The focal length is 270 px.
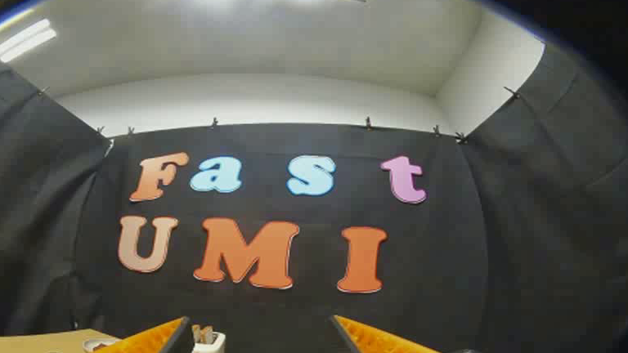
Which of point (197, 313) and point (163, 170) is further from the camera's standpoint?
point (163, 170)

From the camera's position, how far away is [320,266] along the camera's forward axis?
922 millimetres

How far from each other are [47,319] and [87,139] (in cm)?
107.0

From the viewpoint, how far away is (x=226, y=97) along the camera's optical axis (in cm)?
177.3

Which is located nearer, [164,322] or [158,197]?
[164,322]

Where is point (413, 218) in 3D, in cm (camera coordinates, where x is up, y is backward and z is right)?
(-17.6, -104.4, 41.6)

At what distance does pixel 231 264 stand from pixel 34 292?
91.2 cm

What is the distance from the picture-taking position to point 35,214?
0.65m

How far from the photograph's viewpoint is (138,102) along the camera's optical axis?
170.5cm

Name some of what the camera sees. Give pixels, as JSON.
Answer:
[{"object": "small white dish", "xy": [97, 345]}]

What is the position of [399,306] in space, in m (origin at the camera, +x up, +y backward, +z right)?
(-0.527, -0.865, 0.351)

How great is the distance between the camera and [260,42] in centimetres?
178.8

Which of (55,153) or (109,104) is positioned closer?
(55,153)

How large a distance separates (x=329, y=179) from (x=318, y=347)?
0.75m

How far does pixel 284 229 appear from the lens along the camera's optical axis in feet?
3.23

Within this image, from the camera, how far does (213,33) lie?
1.66 meters

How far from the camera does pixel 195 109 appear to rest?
167.8cm

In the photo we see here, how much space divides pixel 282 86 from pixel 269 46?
404 mm
